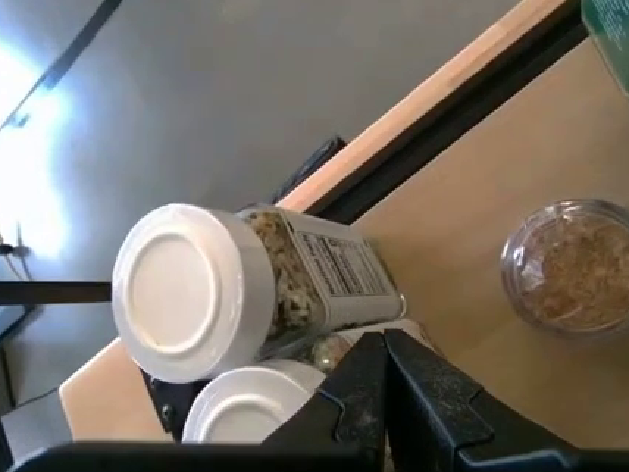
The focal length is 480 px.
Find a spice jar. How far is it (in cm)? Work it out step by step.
Position in the image: (581, 259)
Edge pixels: (581, 200), (581, 334)
Size in pixels = 334 − 200 = 134 px
Actual size ≈ 3.5 cm
Distance = focal length × actual size / size in pixels = 480 × 3.5 / 134 = 12.5 cm
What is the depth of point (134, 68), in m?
1.512
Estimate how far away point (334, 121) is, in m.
1.155
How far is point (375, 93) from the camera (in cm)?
110.6
